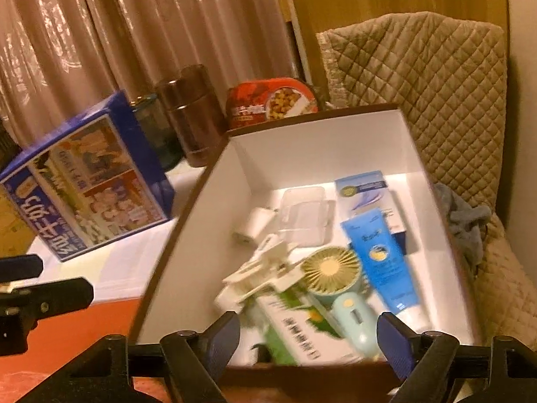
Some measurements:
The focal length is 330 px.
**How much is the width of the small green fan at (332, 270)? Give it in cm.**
approximately 5.9 cm

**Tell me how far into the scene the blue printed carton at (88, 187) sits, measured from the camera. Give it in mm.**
approximately 436 mm

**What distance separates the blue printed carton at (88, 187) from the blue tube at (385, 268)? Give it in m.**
approximately 0.460 m

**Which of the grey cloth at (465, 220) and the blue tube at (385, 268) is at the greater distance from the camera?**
the grey cloth

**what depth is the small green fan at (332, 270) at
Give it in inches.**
approximately 12.9 in

